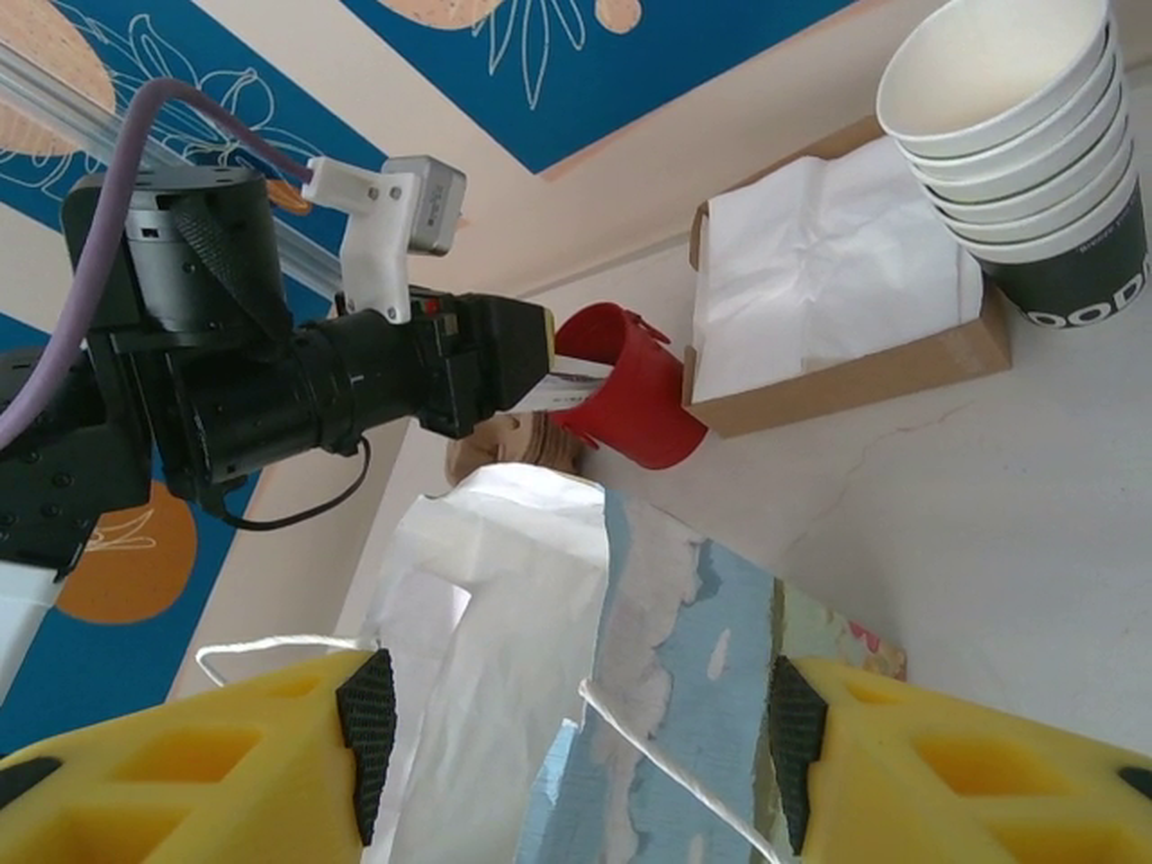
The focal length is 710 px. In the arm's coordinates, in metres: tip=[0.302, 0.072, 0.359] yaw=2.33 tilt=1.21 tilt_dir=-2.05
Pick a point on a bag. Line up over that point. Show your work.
Bag: pixel (524, 666)
Spot straight below the gripper: (1116, 860)
Gap right in the picture ≈ -0.180 m
Gap up in the picture ≈ 0.077 m
Picture right, in the arm's axes = (cos(yaw), sin(yaw)) = (cos(2.33), sin(2.33)) = (-0.688, 0.725)
Picture up, in the arm's axes = (-sin(yaw), cos(yaw)) = (-0.725, -0.688)
Move = gap right × picture right + gap up × picture up = -0.180 × (-0.688, 0.725) + 0.077 × (-0.725, -0.688) = (0.068, -0.183) m
New position = tip + move = (0.302, 0.072) + (0.068, -0.183) = (0.370, -0.111) m
Distance to move = √(0.068² + (-0.183)²) = 0.195 m
Lined up to begin with (within 0.02 m)? 0.195 ≥ 0.02, so no
